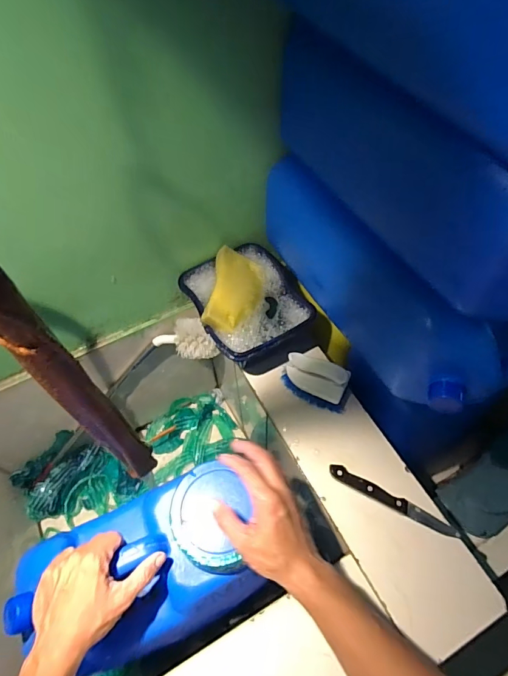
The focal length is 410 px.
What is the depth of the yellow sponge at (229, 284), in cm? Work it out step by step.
Edges: (244, 255), (225, 333)
Real size across the view ≈ 12.7 cm
Apparent size = sqrt((244 - 225)^2 + (333 - 255)^2) = 80 px
Distance from the camera = focal length * real size / apparent size = 410 * 12.7 / 80 = 65.1 cm
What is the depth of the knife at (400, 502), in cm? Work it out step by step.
Edges: (329, 468), (459, 536)
Real size across the view ≈ 19.8 cm
Apparent size = sqrt((459 - 329)^2 + (536 - 468)^2) = 147 px
Distance from the camera = focal length * real size / apparent size = 410 * 19.8 / 147 = 55.2 cm
